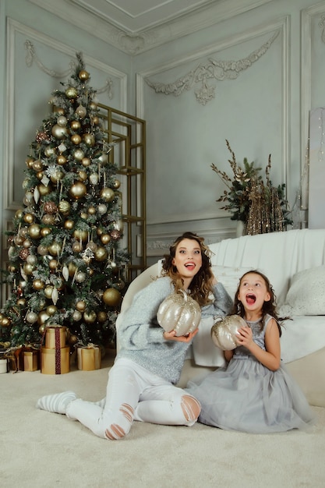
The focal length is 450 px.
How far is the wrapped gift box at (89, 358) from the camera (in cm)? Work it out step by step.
Edges: (89, 345), (89, 371)
Real size ≈ 17.8 cm
Apparent size = 371 - 345 = 26 px
Distance = focal length × real size / apparent size = 450 × 17.8 / 26 = 308.1 cm
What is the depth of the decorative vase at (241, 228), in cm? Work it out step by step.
Edges: (240, 220), (239, 237)
Real size ≈ 14.4 cm
Apparent size = √((240 - 239)² + (237 - 220)²) = 17 px
Distance = focal length × real size / apparent size = 450 × 14.4 / 17 = 381.2 cm
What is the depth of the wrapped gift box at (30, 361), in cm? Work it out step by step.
Edges: (31, 350), (30, 371)
Real size ≈ 14.7 cm
Apparent size = √((31 - 30)² + (371 - 350)²) = 21 px
Distance = focal length × real size / apparent size = 450 × 14.7 / 21 = 315.0 cm
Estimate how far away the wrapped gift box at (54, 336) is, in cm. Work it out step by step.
Edges: (55, 326), (55, 349)
Real size ≈ 15.6 cm
Apparent size = 349 - 326 = 23 px
Distance = focal length × real size / apparent size = 450 × 15.6 / 23 = 305.2 cm
